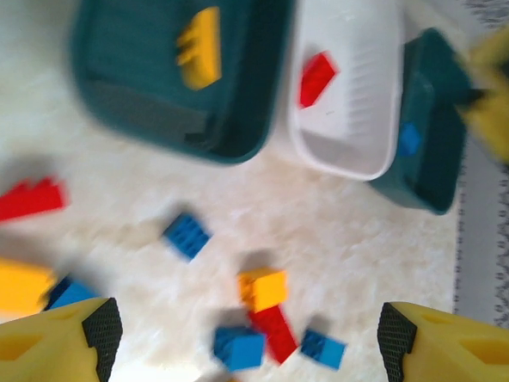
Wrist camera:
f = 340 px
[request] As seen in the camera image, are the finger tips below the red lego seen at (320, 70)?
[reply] yes
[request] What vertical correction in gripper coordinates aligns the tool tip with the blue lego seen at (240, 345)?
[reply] down by 7.7 inches
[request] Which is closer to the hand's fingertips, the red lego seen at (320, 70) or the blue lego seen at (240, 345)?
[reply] blue lego
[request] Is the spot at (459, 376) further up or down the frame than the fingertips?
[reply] down
